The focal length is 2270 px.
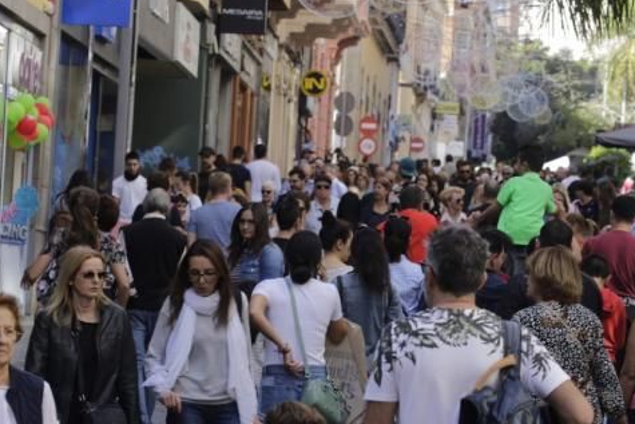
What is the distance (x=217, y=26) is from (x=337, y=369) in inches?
1077

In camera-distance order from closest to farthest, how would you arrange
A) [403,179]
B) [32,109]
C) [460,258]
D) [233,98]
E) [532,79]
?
[460,258] < [32,109] < [403,179] < [233,98] < [532,79]

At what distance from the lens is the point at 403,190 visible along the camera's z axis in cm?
1998

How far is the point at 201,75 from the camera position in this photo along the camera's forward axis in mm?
41296

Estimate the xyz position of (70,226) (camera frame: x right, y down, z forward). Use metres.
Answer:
(-1.49, 0.09, 13.64)

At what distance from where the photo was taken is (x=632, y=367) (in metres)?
11.8

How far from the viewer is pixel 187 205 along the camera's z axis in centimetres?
2377

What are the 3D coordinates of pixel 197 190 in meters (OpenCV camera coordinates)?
(-1.47, -0.26, 27.72)

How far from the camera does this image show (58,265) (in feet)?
37.6

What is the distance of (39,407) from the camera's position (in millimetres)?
7623

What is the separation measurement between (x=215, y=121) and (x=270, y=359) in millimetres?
31271

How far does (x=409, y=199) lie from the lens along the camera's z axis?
1985cm

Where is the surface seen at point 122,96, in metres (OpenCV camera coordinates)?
(-2.39, -1.41, 27.83)

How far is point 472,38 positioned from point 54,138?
36132mm

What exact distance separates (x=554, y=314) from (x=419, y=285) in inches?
202

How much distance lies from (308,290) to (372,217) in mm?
10983

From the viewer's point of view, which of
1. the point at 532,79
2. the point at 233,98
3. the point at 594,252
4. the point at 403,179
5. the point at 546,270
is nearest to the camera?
the point at 546,270

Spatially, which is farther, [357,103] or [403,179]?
[357,103]

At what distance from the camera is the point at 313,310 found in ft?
41.0

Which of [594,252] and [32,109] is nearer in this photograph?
[594,252]

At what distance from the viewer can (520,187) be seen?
21.6 m

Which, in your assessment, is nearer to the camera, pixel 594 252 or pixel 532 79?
pixel 594 252

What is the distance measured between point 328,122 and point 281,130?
50.9 feet
